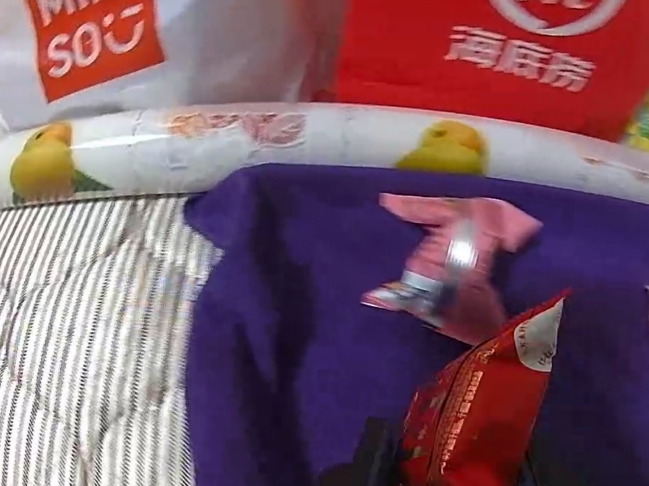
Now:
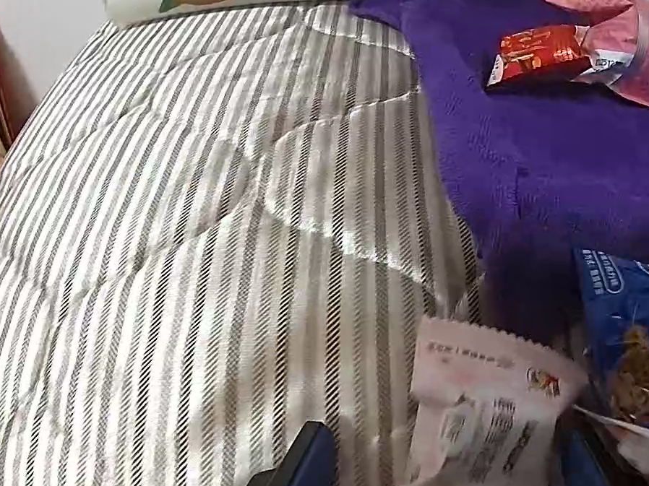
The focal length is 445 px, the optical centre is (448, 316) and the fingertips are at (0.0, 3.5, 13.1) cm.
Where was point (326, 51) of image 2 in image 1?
[149, 294]
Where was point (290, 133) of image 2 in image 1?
[112, 428]
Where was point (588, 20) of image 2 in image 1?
[420, 230]
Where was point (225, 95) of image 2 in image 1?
[61, 360]
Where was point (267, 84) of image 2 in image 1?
[94, 349]
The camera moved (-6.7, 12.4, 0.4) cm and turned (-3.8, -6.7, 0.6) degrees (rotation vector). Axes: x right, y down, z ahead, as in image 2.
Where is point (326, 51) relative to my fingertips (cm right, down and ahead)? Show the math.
Same point in image 1: (149, 294)
Lens distortion: too large to triangulate
Depth by eye ≈ 21.0 cm
Right of the camera ≈ -6.8 cm
Down from the camera ≈ -14.9 cm
Offset = (right, down, depth) - fingertips = (-6.8, -14.9, 21.0) - (0.0, 3.5, 13.1) = (-6.8, -18.4, 7.9) cm
If I closed now, would that point be between the fingertips? no
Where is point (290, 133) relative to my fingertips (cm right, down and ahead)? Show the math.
Same point in image 1: (112, 428)
Lens distortion: too large to triangulate
Depth by eye ≈ 17.7 cm
Right of the camera ≈ -7.0 cm
Down from the camera ≈ -8.1 cm
Offset = (right, down, depth) - fingertips = (-7.0, -8.1, 17.7) - (0.0, 3.5, 13.1) = (-7.0, -11.6, 4.6) cm
If I closed now, would that point be between the fingertips? no
